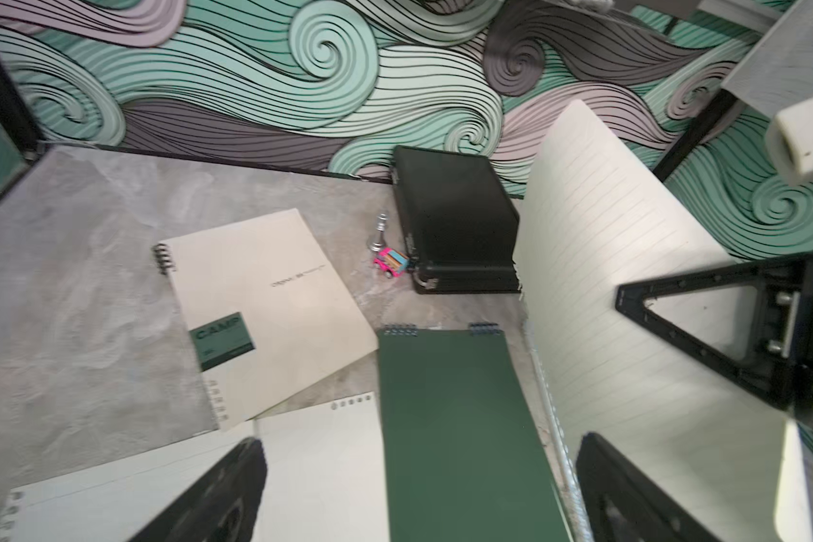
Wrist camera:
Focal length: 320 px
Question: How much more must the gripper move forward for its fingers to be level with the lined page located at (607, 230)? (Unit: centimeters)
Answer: 12.7 cm

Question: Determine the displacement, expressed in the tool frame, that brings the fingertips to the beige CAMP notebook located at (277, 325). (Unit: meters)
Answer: 0.176 m to the left, then 0.157 m down, then 0.262 m forward

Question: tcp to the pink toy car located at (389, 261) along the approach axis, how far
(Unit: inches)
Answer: 14.3 in

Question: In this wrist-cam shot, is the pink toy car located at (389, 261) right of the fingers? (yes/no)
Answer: no

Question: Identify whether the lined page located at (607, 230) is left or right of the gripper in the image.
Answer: right

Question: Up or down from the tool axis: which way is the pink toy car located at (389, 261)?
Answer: down

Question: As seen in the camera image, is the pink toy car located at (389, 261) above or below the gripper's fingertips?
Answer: above

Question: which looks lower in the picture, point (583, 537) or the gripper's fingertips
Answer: point (583, 537)

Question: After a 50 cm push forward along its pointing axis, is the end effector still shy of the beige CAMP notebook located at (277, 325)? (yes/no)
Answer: no

